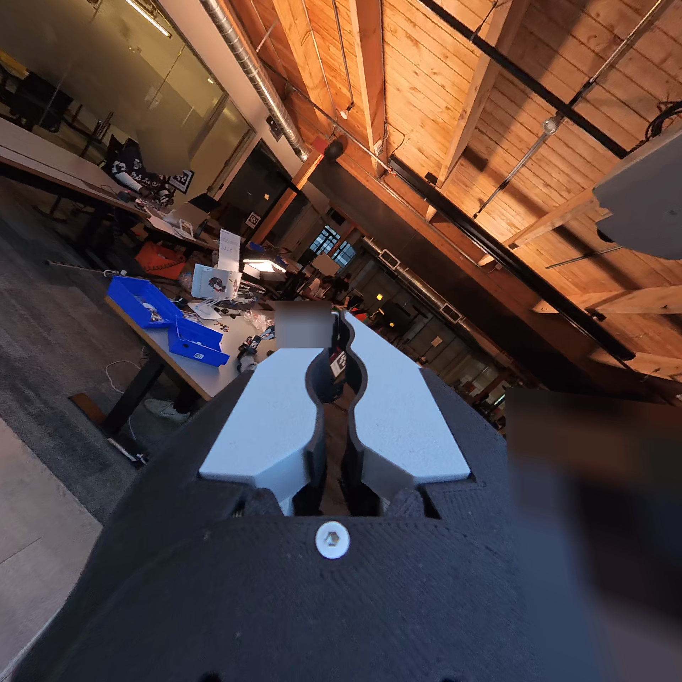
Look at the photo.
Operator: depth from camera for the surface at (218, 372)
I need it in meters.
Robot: around 1.557 meters
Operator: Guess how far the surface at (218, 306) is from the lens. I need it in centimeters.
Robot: around 221.7 centimeters
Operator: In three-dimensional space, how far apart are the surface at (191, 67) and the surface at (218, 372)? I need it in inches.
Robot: around 197.8 inches
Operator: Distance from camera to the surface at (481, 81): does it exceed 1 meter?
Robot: yes
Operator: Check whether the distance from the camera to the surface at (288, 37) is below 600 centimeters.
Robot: yes
